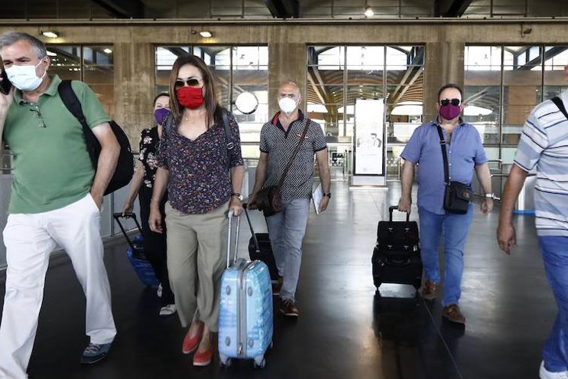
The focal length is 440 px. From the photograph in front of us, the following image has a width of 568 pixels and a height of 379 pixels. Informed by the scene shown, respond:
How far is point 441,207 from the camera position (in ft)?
11.1

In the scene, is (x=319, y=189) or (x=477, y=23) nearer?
(x=319, y=189)

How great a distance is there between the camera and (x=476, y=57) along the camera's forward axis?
14.9m

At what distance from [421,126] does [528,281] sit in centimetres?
220

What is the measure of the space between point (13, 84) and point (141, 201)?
1675 mm

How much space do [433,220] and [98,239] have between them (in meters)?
2.43

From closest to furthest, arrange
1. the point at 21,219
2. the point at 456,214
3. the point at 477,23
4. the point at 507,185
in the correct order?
the point at 507,185, the point at 21,219, the point at 456,214, the point at 477,23

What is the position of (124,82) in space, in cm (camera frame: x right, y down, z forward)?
(-555, -383, 1667)

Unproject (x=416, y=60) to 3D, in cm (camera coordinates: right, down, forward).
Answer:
(482, -465, 1530)

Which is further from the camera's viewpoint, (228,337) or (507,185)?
(228,337)

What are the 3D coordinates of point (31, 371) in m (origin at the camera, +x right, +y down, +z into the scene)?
(-1.48, 1.09, 2.86)

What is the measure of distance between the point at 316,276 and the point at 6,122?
126 inches

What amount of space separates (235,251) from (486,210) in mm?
1956

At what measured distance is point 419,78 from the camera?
1549 cm

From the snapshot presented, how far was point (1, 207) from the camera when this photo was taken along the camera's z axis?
5.52 m

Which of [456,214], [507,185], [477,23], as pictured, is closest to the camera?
[507,185]

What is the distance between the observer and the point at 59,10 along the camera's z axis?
56.7 ft

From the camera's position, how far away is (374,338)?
3.11m

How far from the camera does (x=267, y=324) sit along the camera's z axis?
275 cm

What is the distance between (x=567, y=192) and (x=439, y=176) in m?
1.48

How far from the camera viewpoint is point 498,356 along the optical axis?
8.90 ft

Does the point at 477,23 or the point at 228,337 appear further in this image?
the point at 477,23

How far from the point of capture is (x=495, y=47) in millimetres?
14772
